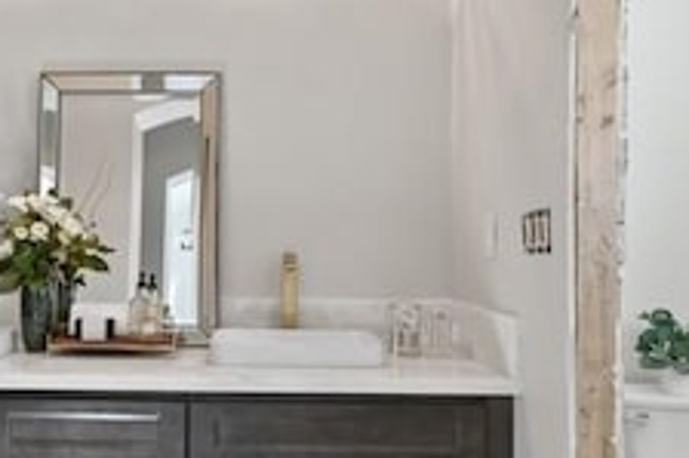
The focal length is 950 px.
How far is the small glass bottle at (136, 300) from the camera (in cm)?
270.4
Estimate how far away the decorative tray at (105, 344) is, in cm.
260.8
